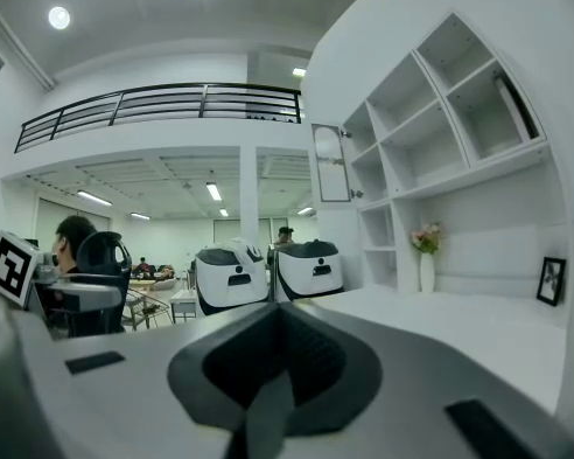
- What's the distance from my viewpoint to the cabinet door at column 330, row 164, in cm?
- approximately 106.8 centimetres
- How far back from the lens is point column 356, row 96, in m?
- approximately 1.261 metres
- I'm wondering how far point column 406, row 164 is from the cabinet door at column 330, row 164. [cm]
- approximately 46.3 centimetres
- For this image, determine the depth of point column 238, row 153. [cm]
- approximately 228.3 centimetres
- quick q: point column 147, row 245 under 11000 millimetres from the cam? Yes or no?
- yes
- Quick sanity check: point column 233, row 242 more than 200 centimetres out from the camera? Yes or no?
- no
